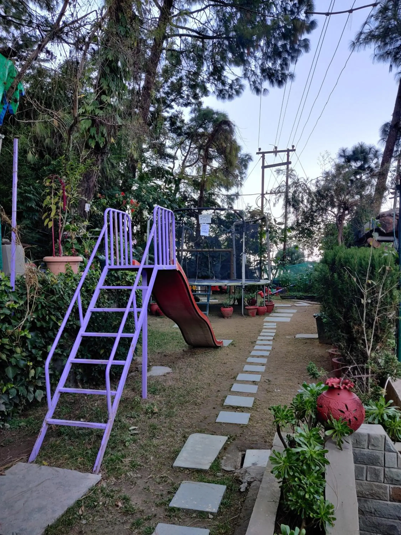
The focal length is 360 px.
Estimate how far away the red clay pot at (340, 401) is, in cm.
187.1
